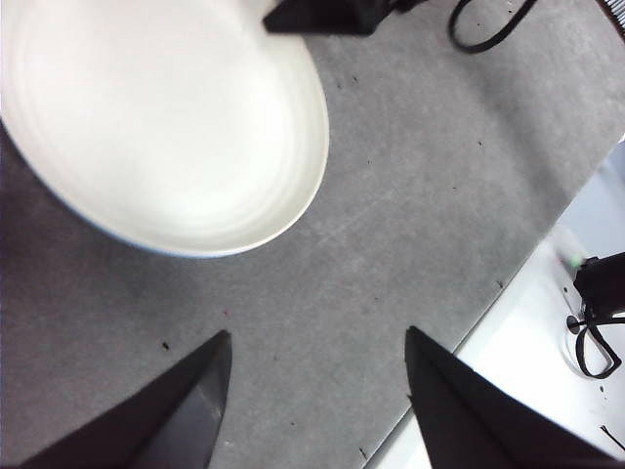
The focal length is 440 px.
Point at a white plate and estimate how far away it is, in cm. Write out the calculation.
Pixel: (170, 119)
Opposite edges: (7, 128), (327, 128)
Apparent size = 327 - 7 = 320 px
True size ~ 19.0 cm
Depth = focal length * true size / apparent size = 440 * 19.0 / 320 = 26.1 cm
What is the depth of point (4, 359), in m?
0.239
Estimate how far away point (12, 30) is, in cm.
22.9
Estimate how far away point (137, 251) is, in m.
0.287
